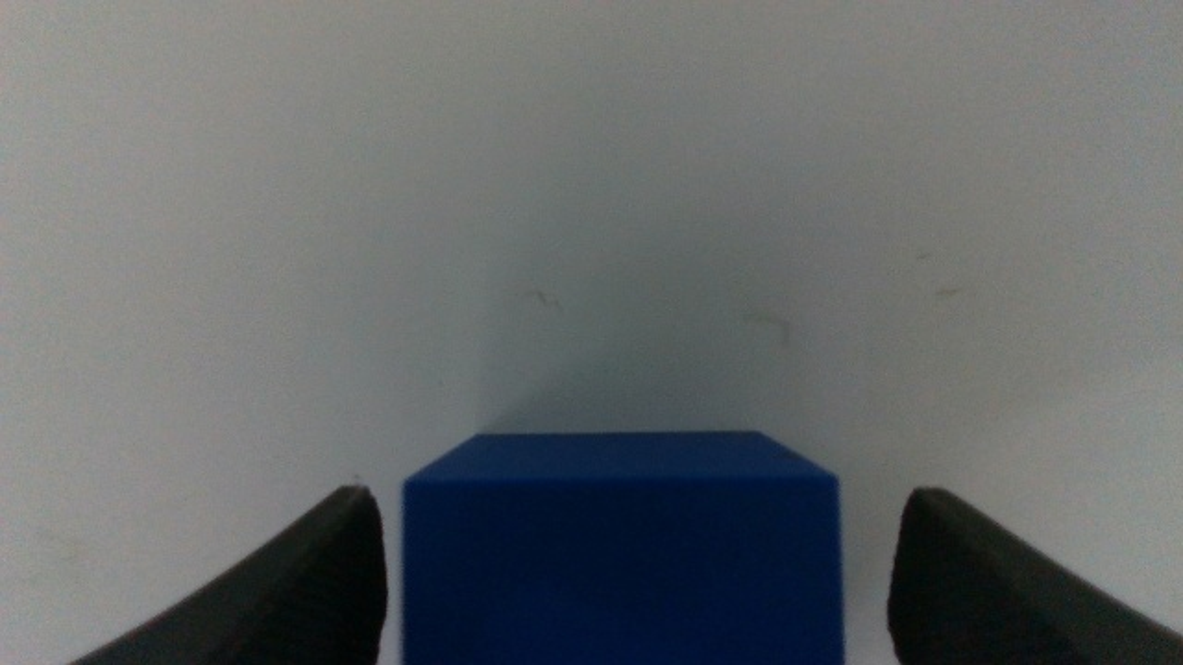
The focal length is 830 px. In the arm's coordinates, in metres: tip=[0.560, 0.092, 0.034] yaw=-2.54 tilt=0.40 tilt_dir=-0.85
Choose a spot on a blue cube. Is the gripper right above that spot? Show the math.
Blue cube: at (610, 547)
Spot straight below the gripper: (638, 553)
Gap right in the picture ≈ -0.003 m
Gap up in the picture ≈ 0.002 m
Picture right, in the arm's axes = (cos(yaw), sin(yaw)) = (cos(-2.54), sin(-2.54)) = (-0.824, -0.566)
Picture up, in the arm's axes = (-sin(yaw), cos(yaw)) = (0.566, -0.824)
Move = gap right · picture right + gap up · picture up = -0.003 · (-0.824, -0.566) + 0.002 · (0.566, -0.824) = (0.004, 0.000) m
Goal = tip + move = (0.560, 0.092) + (0.004, 0.000) = (0.564, 0.092) m
Distance to move = √(0.004² + 0.000²) = 0.004 m
Lined up (within 0.02 m)? 0.004 < 0.02, so yes
